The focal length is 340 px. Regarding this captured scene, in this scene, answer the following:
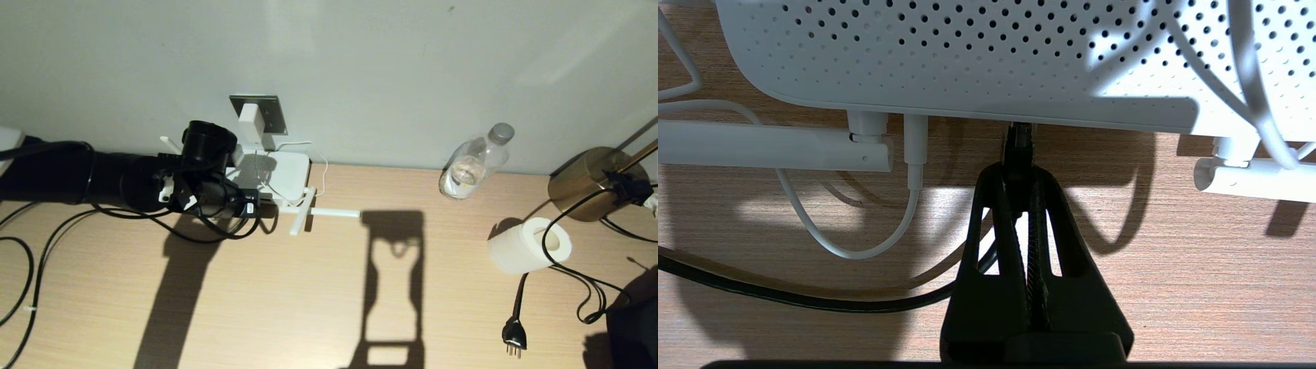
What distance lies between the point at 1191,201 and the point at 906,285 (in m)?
0.139

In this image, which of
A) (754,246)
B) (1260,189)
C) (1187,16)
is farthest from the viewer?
(754,246)

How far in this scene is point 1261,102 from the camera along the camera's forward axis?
9.8cm

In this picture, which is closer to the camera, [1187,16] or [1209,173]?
[1187,16]

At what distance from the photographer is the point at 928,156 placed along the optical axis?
141 mm

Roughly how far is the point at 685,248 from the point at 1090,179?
192mm

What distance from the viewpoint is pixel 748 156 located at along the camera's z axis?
4.38 inches

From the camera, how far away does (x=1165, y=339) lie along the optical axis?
0.176m

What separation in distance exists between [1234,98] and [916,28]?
9.5 cm

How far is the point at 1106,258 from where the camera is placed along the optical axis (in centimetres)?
15.9

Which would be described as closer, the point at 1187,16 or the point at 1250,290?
the point at 1187,16

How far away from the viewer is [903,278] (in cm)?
16.3

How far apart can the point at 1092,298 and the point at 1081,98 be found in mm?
56

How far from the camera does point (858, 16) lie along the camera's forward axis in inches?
3.52

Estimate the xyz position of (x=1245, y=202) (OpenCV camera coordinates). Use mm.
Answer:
(115, 6, 148)

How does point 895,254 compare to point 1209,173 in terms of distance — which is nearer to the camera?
point 1209,173

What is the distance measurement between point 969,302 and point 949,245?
0.079 m

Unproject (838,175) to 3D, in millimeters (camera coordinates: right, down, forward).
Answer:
(-65, -6, 145)

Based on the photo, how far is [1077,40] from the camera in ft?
0.301

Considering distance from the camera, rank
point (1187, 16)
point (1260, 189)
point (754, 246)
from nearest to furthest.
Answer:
point (1187, 16), point (1260, 189), point (754, 246)

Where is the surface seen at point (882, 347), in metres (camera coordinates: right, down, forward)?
(-0.056, 0.085, 0.179)

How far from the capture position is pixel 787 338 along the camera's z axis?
176 millimetres

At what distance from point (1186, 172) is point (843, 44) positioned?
141 mm
